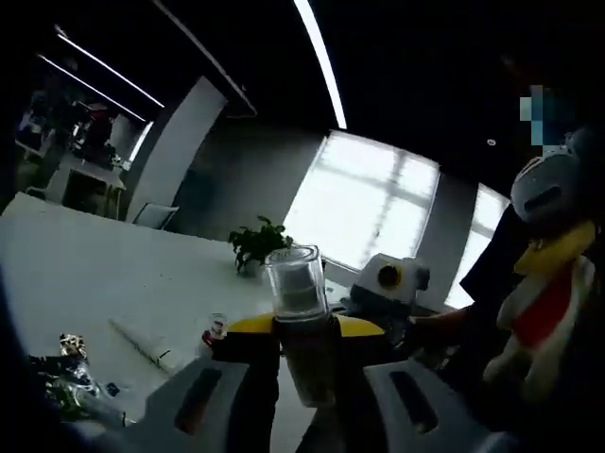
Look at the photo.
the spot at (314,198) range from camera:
275.6cm
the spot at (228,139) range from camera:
329.6cm
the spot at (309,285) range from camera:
9.2cm
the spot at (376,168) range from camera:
259.9cm
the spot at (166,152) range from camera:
215.4cm
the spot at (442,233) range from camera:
216.0cm
